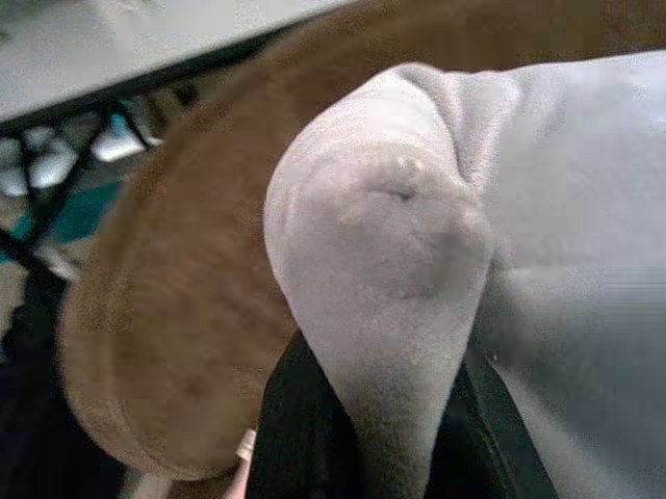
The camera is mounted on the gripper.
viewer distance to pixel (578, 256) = 84mm.
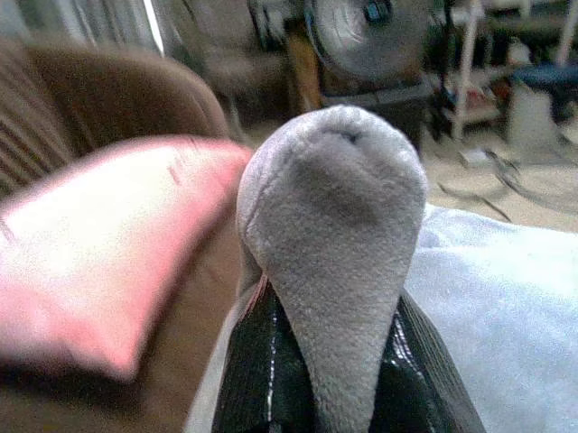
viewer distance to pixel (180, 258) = 413mm.
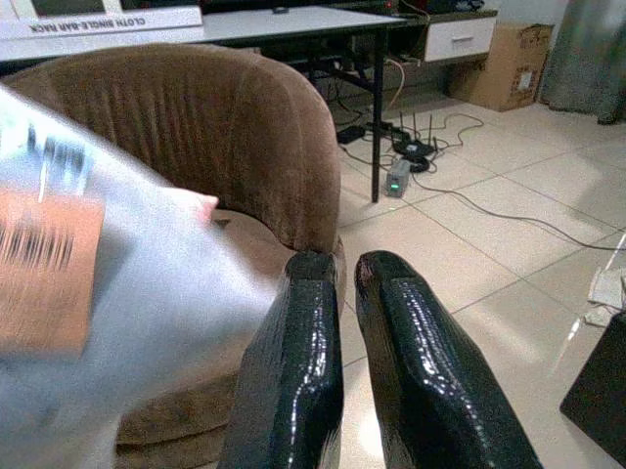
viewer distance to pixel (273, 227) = 797mm.
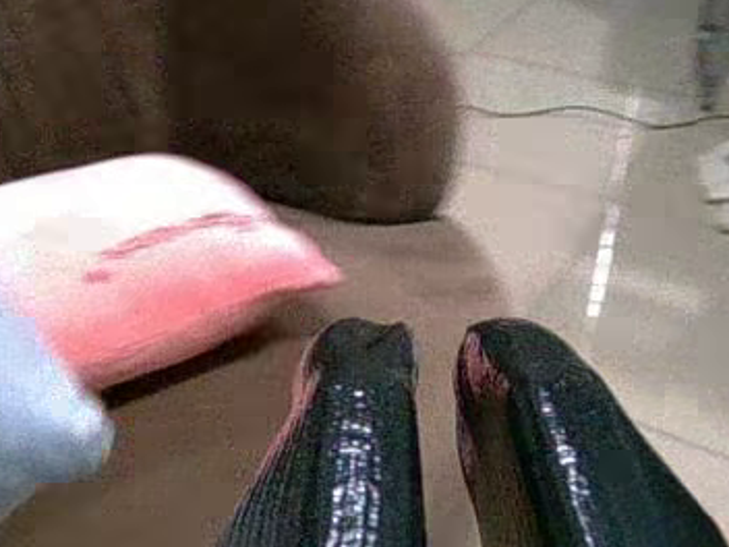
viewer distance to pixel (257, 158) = 907mm.
